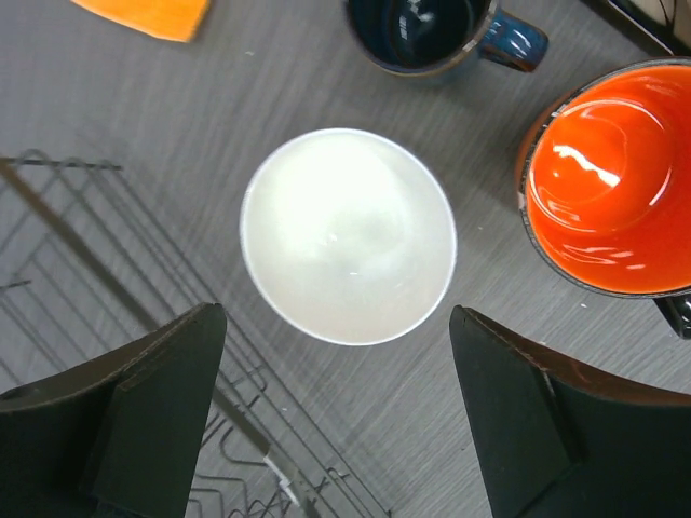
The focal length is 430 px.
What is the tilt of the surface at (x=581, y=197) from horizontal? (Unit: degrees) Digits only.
3
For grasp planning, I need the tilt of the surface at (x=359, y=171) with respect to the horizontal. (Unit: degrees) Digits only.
54
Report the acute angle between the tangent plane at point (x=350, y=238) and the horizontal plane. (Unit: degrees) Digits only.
17
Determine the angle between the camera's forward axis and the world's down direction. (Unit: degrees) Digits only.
25
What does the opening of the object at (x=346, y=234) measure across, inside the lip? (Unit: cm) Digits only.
10.9
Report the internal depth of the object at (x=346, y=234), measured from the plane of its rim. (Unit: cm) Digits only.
5.5
